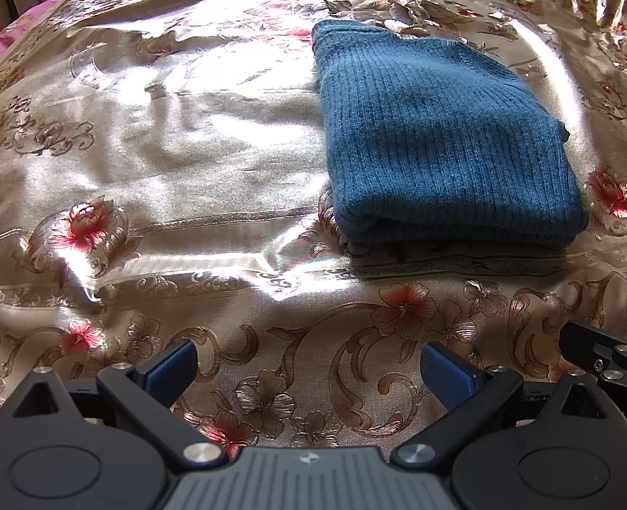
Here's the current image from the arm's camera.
Operator: does point (x=517, y=325) exceed 5 in in distance from the camera
Robot: yep
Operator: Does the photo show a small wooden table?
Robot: nope
Operator: Any blue ribbed knit sweater in view?
Robot: yep
Operator: Locate a floral satin bedspread with one point.
Robot: (x=189, y=193)
Operator: Can you tell how far point (x=170, y=181) is from the camera? (in inches)
Robot: 9.6
